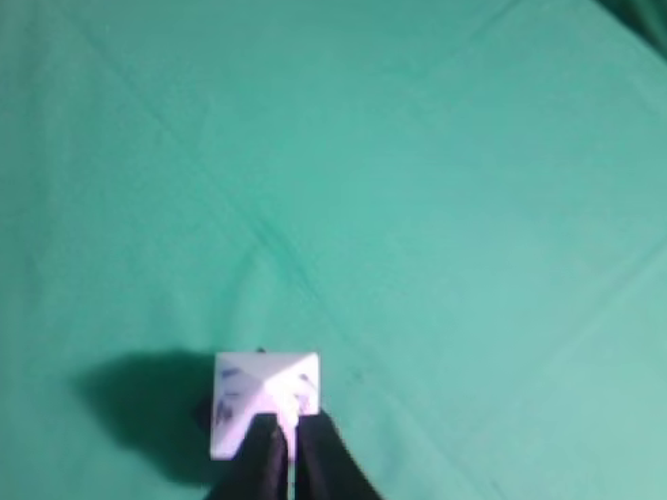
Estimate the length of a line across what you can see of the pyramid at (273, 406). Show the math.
Actual size ≈ 6.1 cm
Edges: (212, 406), (319, 406)
Size in pixels = 319 - 212 = 107 px
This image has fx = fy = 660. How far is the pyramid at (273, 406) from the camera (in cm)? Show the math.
Distance from the camera = focal length · actual size / size in pixels = 660 · 6.1 / 107 = 37.6 cm
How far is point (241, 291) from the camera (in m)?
0.473
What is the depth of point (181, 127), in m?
0.525
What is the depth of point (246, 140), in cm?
52.4
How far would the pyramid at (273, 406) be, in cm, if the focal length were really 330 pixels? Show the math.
Distance from the camera = focal length · actual size / size in pixels = 330 · 6.1 / 107 = 18.8 cm
